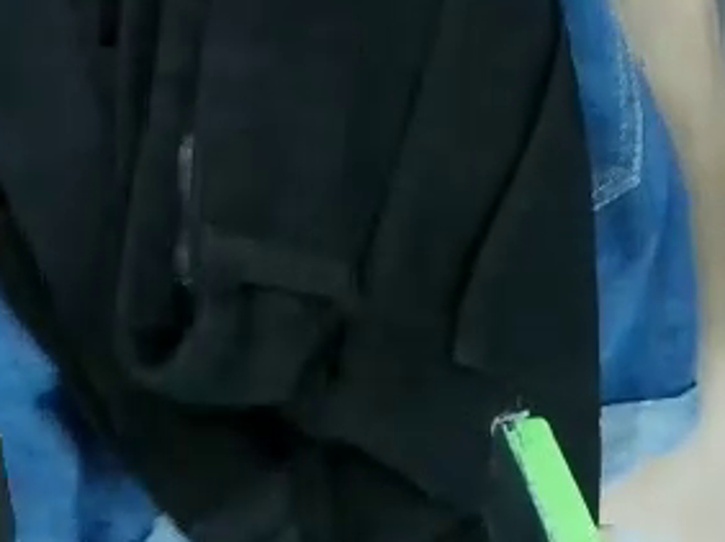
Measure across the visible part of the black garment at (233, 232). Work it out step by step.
Real span ~ 17.9 cm
Edges: (32, 333), (570, 64)
Span in pixels = sqrt((570 - 32)**2 + (333 - 64)**2) = 602 px
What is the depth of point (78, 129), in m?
0.238
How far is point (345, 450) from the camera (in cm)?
25.7
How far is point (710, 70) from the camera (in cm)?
36.5
